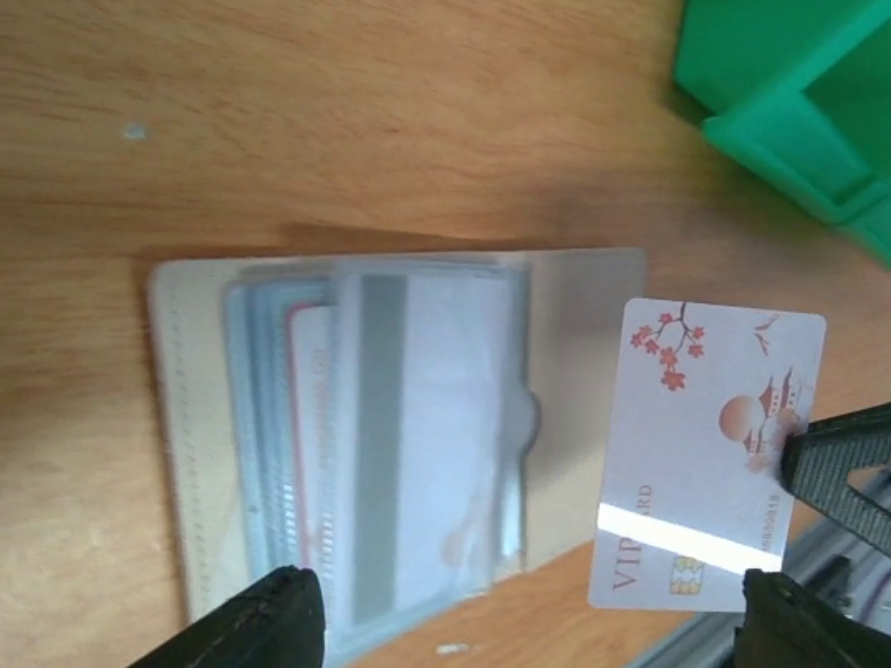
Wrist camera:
Estimate how far from the lens the white card near column 716, row 380 is. [millimeters] Answer in JSON.
Answer:
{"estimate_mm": 166}
Whats the length of the white card near column 716, row 380
[millimeters] Answer in JSON.
Answer:
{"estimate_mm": 84}
